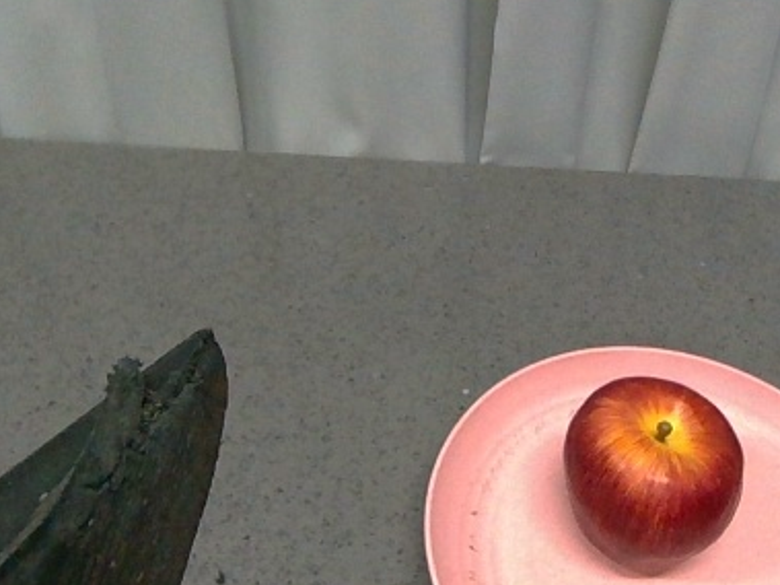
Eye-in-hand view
Shift the hand to face the apple: how much over and up or down? A rough figure will do.
Answer:
6 cm right and 20 cm down.
Project the fingertip-to-apple vector onto the approach axis: how long is it? A rough figure will do.
Answer:
18 cm.
